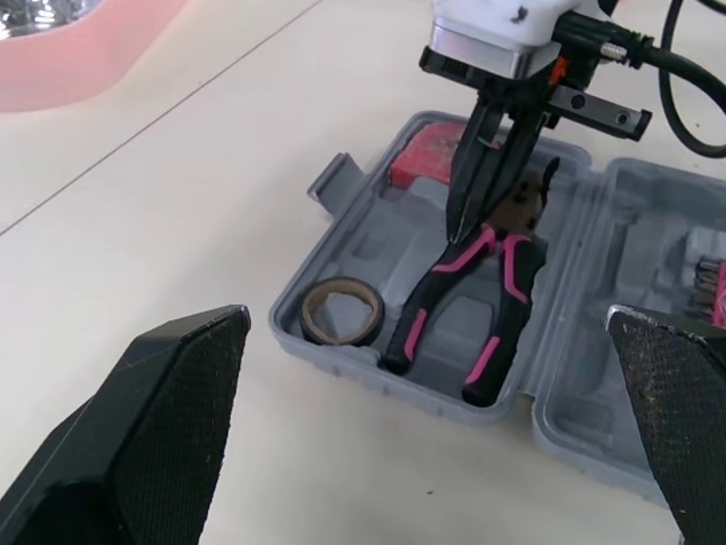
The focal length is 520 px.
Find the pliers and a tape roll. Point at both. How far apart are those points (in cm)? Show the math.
Pliers: at (509, 229), depth ≈ 28.7 cm
Tape roll: at (346, 286), depth ≈ 26.9 cm
Gap across the image ≈ 9.4 cm
Depth gap = 28.7 − 26.9 = 1.8 cm
Total distance = √(gap across the image² + depth gap²) = √(9.4² + 1.8²) = 9.6 cm
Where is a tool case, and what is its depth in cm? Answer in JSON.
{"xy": [627, 230], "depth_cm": 28.5}
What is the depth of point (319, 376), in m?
0.244
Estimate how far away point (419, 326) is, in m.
0.250
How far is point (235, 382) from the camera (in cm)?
9.4
